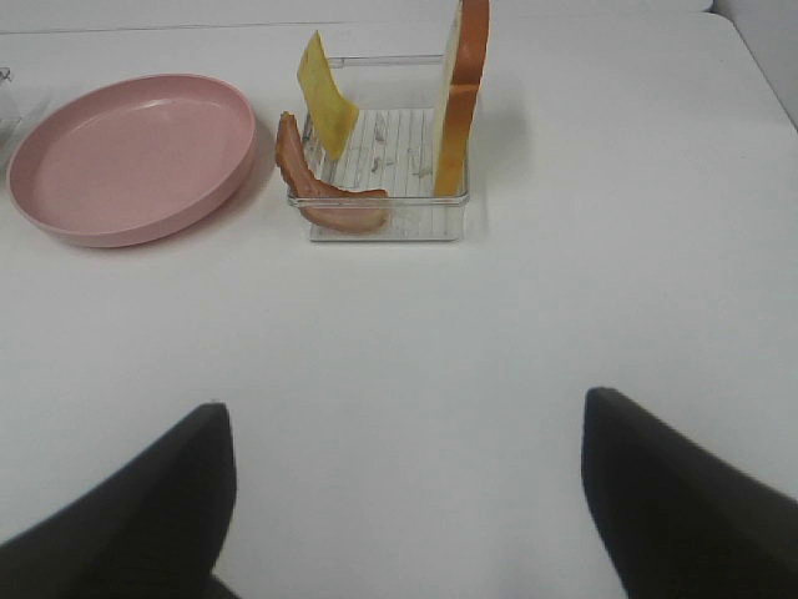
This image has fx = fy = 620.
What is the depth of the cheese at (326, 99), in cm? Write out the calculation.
Physical size ≈ 8.9 cm
Edges: (305, 50), (347, 144)
Apparent size = √((347 − 305)² + (144 − 50)²) = 103 px
Distance from the camera = focal length × physical size ÷ apparent size = 620 × 8.9 ÷ 103 = 53.6 cm
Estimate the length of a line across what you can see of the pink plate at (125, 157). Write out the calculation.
Physical size ≈ 19.6 cm
Edges: (10, 193), (257, 131)
Apparent size = √((257 − 10)² + (193 − 131)²) = 255 px
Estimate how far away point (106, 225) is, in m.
0.495
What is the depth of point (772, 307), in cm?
42.1
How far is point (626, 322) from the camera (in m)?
0.418
